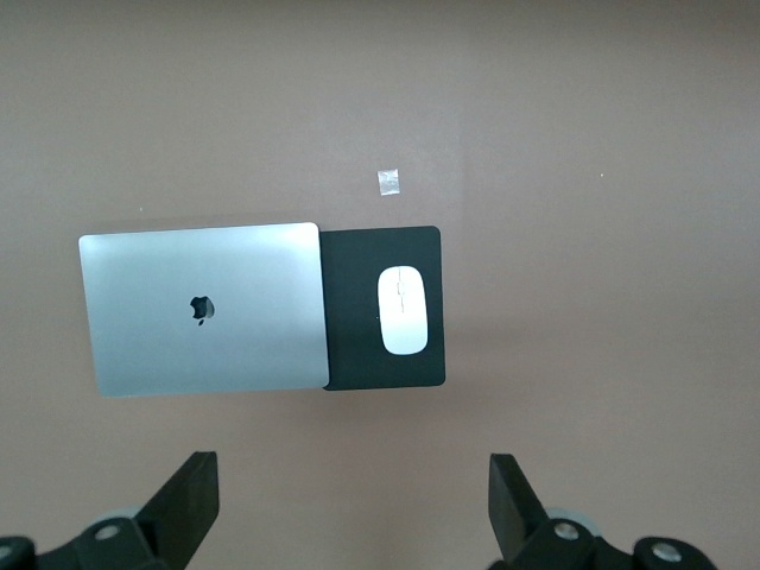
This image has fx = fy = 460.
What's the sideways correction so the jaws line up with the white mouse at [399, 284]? 30 millimeters to the right.
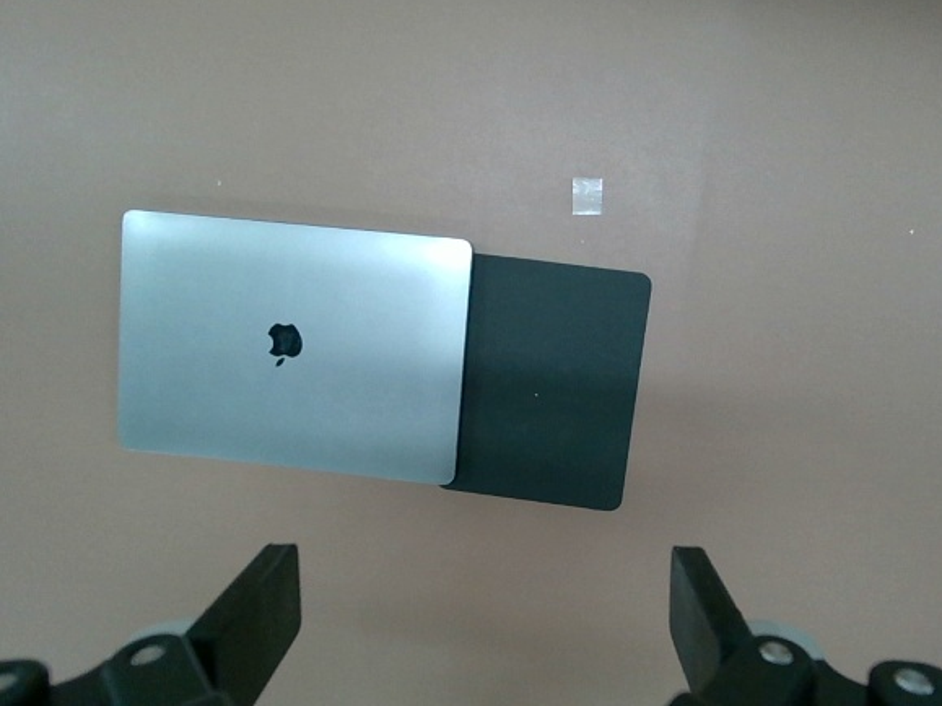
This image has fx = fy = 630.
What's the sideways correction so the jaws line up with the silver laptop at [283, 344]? 197 millimeters to the left.
